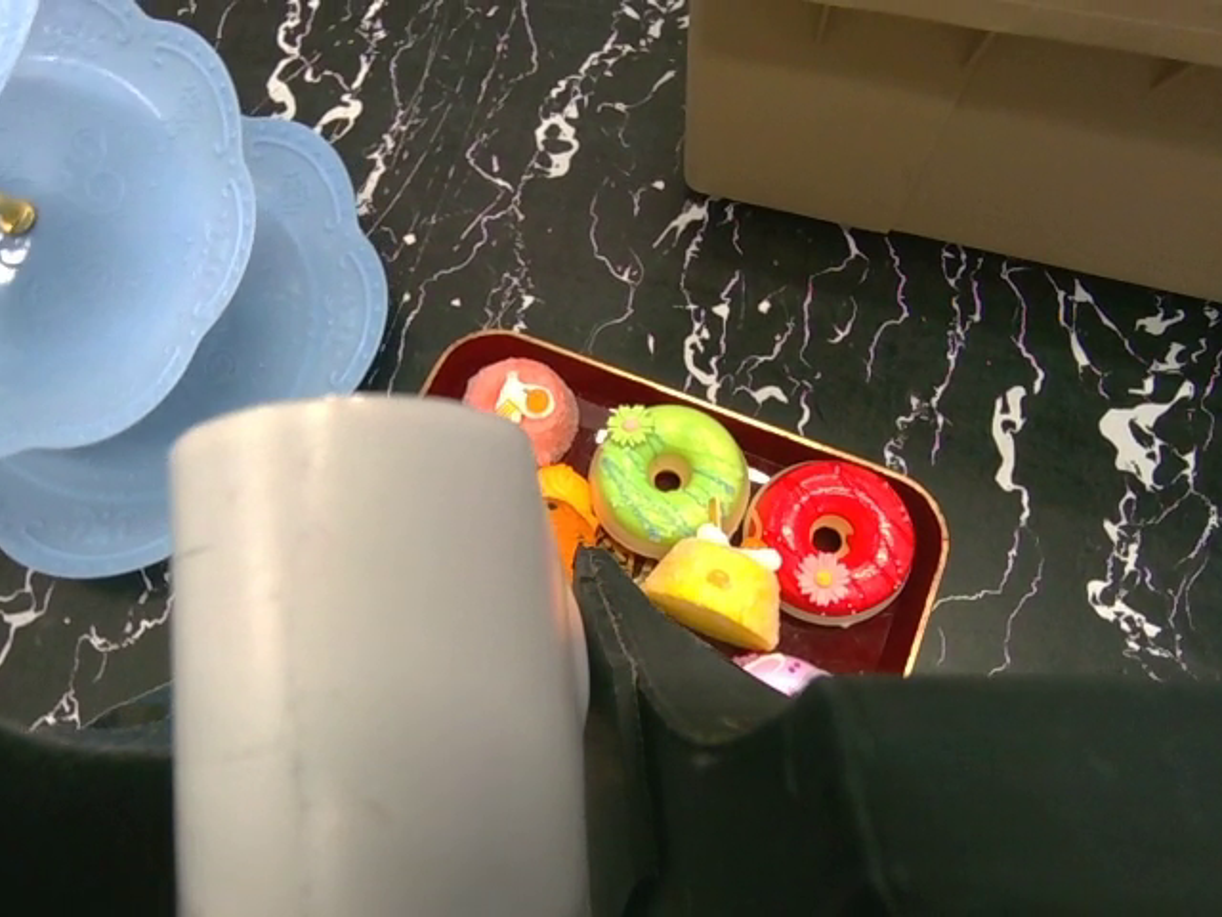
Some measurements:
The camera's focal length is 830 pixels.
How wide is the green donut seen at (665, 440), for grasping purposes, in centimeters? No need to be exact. 7 centimeters
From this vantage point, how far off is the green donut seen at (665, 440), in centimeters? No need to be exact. 36 centimeters
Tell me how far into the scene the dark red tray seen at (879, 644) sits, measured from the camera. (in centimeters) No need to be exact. 35 centimeters
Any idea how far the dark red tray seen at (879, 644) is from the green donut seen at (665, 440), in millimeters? 124 millimeters
